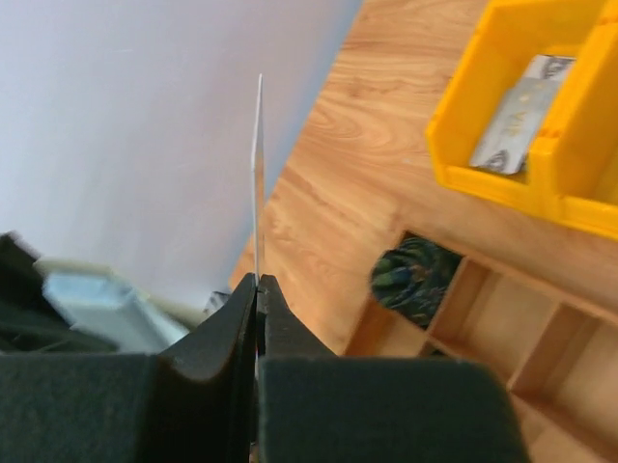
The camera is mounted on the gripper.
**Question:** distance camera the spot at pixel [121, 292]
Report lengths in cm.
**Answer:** About 26.0 centimeters

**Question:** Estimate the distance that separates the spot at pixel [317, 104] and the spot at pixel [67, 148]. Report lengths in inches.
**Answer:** About 16.9 inches

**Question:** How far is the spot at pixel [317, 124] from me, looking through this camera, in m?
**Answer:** About 0.735 meters

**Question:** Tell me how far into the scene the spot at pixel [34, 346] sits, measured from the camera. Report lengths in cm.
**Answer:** About 30.5 centimeters

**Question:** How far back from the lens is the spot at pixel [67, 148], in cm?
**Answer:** About 63.1 centimeters

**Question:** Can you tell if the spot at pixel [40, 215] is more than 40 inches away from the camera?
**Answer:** No

